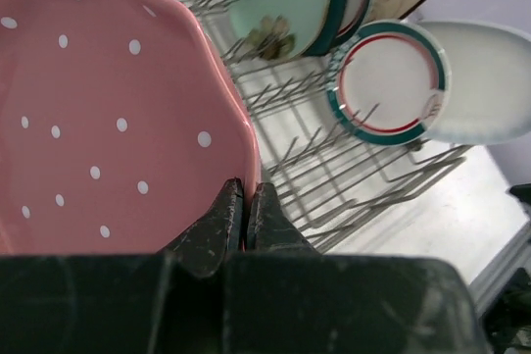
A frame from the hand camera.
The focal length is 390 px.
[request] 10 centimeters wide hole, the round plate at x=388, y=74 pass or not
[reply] Nope.
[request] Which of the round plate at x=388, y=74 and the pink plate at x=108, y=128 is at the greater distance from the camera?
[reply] The round plate.
